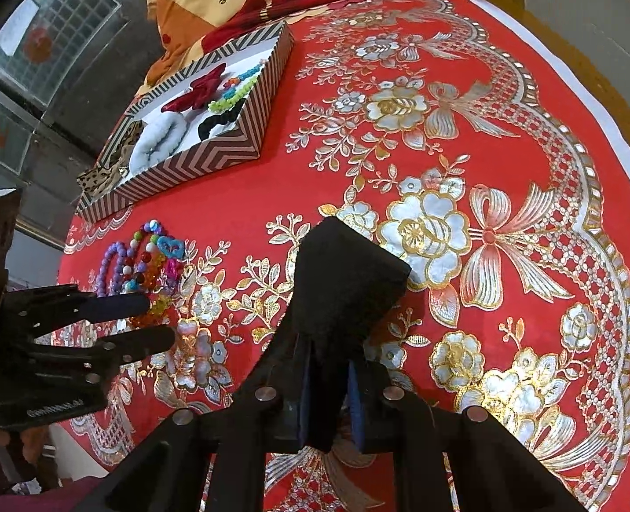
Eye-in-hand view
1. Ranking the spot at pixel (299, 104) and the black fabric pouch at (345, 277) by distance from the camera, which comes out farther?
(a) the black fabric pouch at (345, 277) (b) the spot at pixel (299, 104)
(b) the spot at pixel (299, 104)
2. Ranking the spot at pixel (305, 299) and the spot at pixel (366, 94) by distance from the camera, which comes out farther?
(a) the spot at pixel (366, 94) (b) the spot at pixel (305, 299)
(a) the spot at pixel (366, 94)
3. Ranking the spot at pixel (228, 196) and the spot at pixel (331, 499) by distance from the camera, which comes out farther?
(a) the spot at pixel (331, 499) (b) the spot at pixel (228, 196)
(b) the spot at pixel (228, 196)
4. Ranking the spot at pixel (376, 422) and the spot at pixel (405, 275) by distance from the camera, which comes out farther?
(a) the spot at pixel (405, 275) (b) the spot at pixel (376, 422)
(a) the spot at pixel (405, 275)
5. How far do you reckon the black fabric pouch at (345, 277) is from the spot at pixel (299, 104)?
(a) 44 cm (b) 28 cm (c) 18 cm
(c) 18 cm
